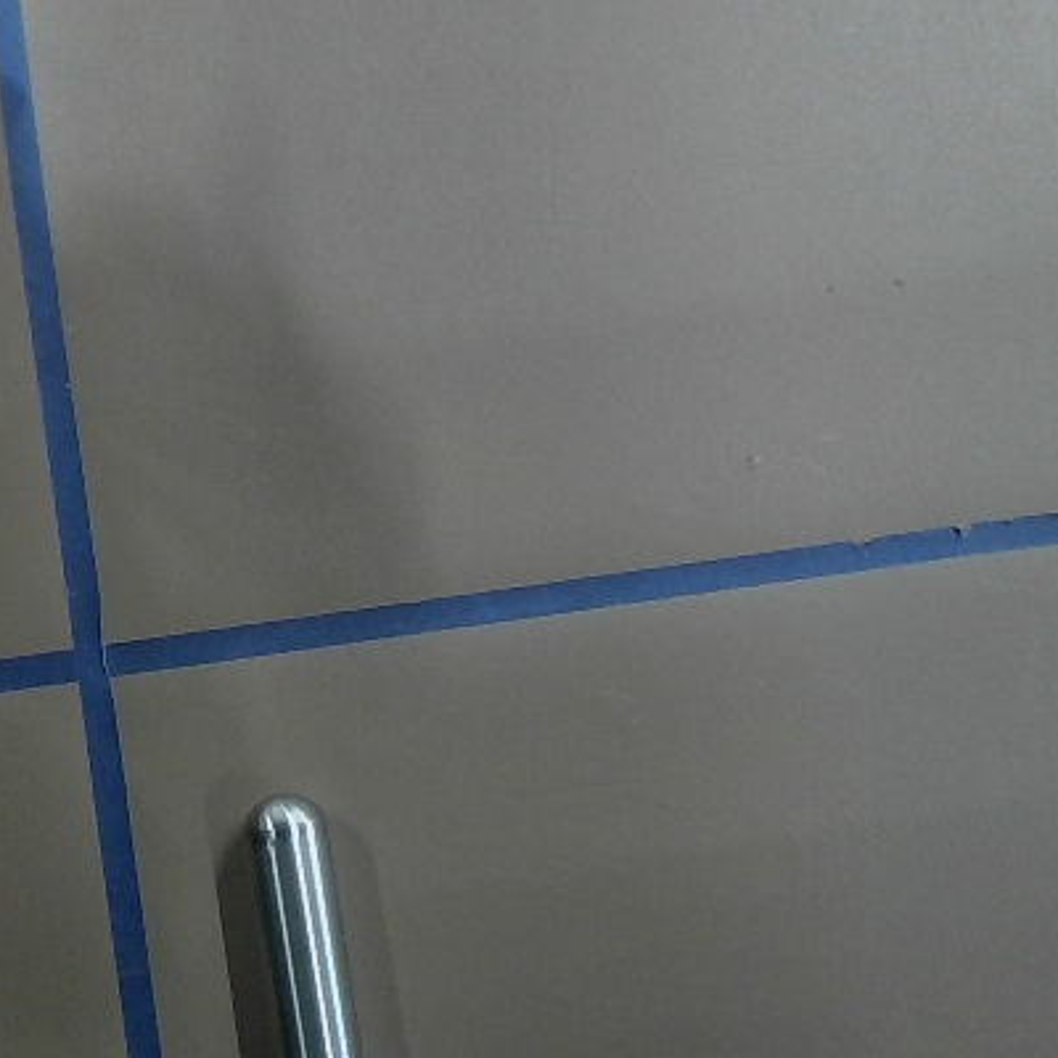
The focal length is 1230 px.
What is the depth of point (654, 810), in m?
0.370
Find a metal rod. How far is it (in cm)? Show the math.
Pixel: (292, 858)
Endpoints: (286, 1040), (352, 1030)
Apparent size = √((352 − 286)² + (1040 − 1030)²) = 67 px
Real size ≈ 1.9 cm
Depth = focal length × real size / apparent size = 1230 × 1.9 / 67 = 34.9 cm
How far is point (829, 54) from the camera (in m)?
0.378
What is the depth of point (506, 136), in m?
0.375
